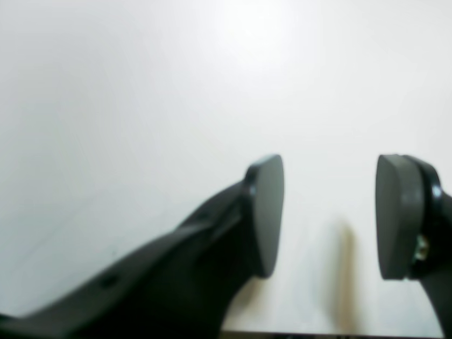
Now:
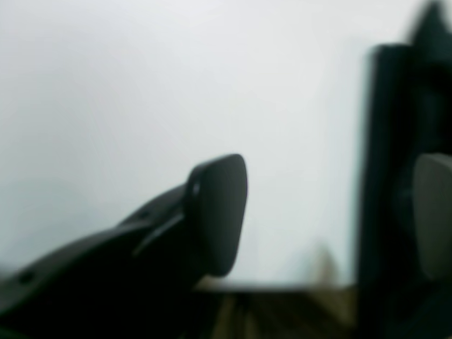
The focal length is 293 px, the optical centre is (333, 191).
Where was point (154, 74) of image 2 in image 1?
[294, 162]
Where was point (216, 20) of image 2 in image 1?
[340, 106]
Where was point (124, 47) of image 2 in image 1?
[273, 144]
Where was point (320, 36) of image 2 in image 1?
[431, 98]
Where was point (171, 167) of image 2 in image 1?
[308, 237]
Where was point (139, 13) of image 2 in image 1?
[282, 114]
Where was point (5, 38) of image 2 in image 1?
[196, 153]
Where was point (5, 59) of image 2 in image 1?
[197, 169]
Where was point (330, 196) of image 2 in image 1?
hidden
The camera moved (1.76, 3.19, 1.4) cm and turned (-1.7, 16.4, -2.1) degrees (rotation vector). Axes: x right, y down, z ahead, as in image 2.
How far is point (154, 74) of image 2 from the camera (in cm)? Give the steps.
In image 1: (294, 162)
Lens distortion: small
With the camera's turn undone = (294, 162) rotated by (1.7, -16.4, 2.1) degrees = (204, 147)
Disparity in y = 147 - 74 = 73 px
Pixels from centre = 147 - 191 = -44 px
Depth = (focal length * move down - pixels from centre * move ahead) / disparity = (293 * 3.19 - (-44) * 1.4) / 73 = (934.67 - (-61.6)) / 73 = 996.27 / 73 = 13.6 cm
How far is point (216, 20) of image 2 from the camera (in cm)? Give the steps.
In image 1: (340, 106)
Lens distortion: small
With the camera's turn undone = (340, 106) rotated by (1.7, -16.4, 2.1) degrees = (257, 92)
Disparity in y = 92 - 20 = 72 px
Pixels from centre = 92 - 191 = -99 px
Depth = (focal length * move down - pixels from centre * move ahead) / disparity = (293 * 3.19 - (-99) * 1.4) / 72 = (934.67 - (-138.6)) / 72 = 1073.27 / 72 = 14.9 cm
